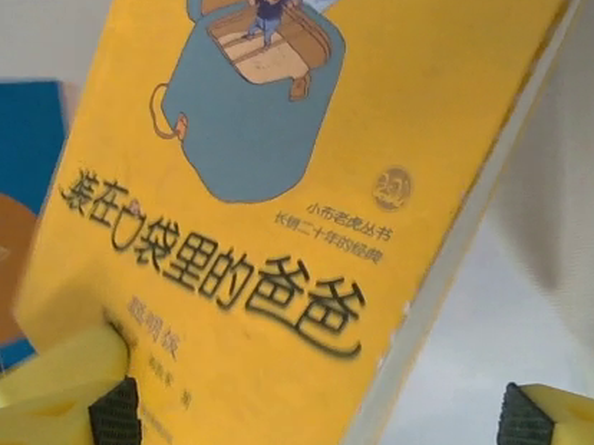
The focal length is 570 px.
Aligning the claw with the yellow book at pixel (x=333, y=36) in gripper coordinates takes 0.3cm to the right and 4.9cm up.
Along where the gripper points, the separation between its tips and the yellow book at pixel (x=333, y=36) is 6.6cm.
